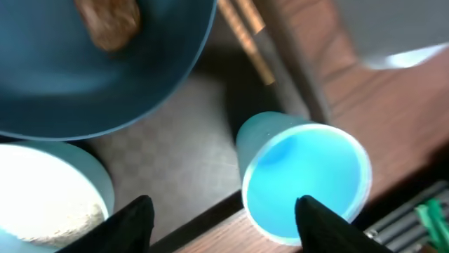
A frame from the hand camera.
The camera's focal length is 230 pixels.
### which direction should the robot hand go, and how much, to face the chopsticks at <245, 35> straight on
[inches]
0.6 inches right / 2.3 inches up

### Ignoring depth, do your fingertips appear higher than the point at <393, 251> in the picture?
yes

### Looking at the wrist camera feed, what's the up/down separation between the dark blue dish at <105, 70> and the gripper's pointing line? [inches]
1.3 inches up

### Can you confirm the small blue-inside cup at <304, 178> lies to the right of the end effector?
yes

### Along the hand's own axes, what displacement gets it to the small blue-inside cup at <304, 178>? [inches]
2.6 inches right / 1.9 inches down / 3.1 inches forward

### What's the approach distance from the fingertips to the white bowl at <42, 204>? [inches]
2.9 inches

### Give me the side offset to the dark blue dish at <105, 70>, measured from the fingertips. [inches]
3.8 inches left

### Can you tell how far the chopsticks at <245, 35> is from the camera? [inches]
7.2 inches

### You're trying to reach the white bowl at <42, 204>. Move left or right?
left

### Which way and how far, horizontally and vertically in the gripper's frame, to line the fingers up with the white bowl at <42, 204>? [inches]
6.2 inches left / 2.9 inches down

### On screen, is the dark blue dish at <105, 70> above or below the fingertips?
above

